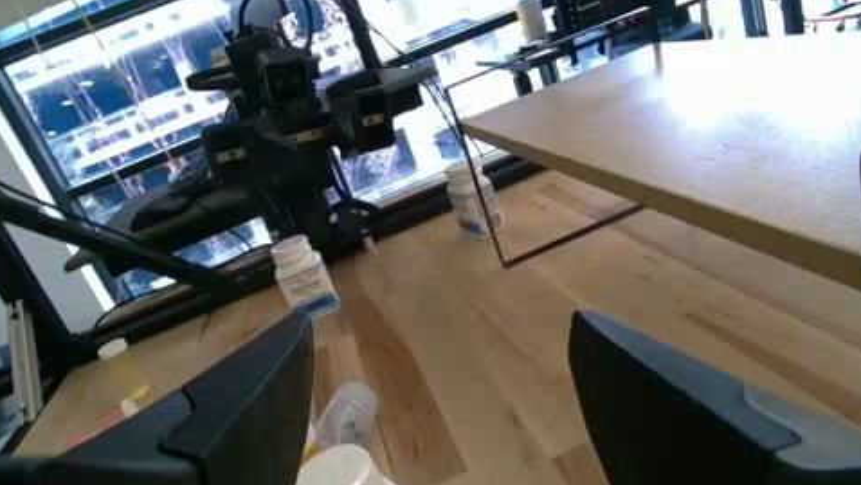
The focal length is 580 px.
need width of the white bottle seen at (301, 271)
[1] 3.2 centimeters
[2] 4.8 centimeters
[2]
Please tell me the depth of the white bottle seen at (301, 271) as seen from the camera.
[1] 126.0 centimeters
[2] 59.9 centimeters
[2]
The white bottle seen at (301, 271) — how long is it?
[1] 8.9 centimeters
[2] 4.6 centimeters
[1]
